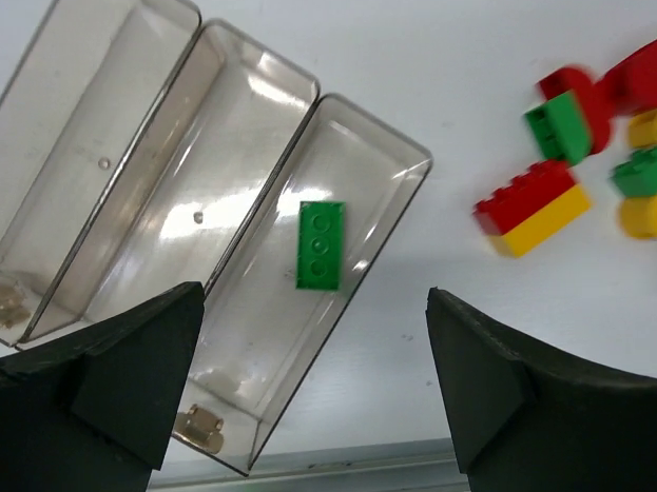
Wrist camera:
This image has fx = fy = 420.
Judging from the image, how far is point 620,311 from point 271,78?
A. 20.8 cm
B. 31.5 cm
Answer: B. 31.5 cm
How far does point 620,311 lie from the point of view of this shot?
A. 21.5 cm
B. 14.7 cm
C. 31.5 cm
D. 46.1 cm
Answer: C. 31.5 cm
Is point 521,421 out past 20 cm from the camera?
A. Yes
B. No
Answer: B. No
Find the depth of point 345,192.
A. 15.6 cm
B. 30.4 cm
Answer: B. 30.4 cm
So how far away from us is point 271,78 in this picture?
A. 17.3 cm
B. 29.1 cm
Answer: B. 29.1 cm
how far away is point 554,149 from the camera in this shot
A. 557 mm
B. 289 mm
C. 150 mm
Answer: B. 289 mm
